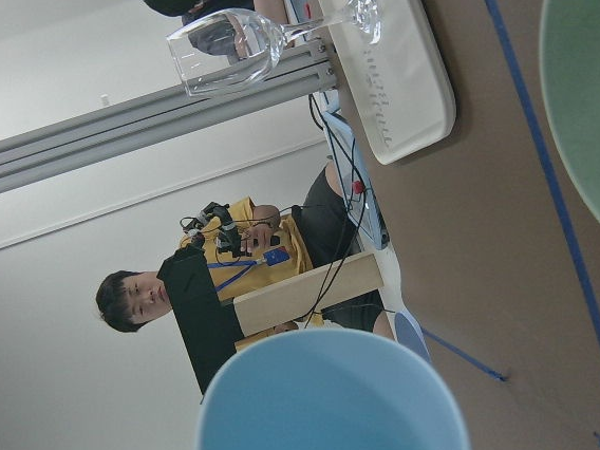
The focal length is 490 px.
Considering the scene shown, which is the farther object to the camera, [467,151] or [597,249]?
[467,151]

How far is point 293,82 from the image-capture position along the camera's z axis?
2.185 feet

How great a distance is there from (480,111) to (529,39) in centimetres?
8.0

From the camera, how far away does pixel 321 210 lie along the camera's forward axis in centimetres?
158.0

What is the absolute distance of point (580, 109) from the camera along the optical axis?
0.194 m

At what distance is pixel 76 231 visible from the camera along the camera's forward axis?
98.02 inches

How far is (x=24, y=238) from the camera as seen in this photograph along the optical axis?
2458 millimetres

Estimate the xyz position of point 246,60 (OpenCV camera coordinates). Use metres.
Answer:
(-0.050, -0.154, 0.458)

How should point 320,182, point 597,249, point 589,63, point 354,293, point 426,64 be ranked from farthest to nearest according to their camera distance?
point 320,182, point 354,293, point 426,64, point 597,249, point 589,63

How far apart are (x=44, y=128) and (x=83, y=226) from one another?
2022mm

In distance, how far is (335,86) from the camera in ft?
2.235

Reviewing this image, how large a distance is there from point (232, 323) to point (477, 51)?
1.059 meters

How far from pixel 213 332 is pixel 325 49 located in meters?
0.837

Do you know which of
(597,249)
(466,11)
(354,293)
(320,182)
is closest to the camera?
(597,249)

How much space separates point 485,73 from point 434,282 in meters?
0.301

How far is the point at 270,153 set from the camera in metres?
2.586

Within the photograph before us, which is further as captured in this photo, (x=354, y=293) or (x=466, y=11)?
(x=354, y=293)

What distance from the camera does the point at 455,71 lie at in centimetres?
37.1

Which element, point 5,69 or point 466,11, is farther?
point 5,69

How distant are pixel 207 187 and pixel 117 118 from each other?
6.338ft

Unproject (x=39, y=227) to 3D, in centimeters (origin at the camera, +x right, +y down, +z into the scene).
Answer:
(-132.3, 1.3, 247.4)

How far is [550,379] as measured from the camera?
15.38 inches

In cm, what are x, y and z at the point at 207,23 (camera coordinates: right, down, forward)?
(-8.4, -18.4, 44.6)
